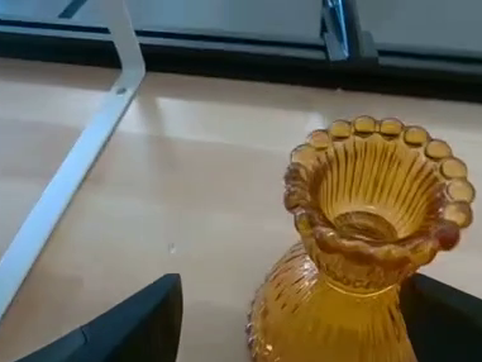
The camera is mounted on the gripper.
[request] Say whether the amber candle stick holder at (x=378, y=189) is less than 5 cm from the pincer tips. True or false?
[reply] True.
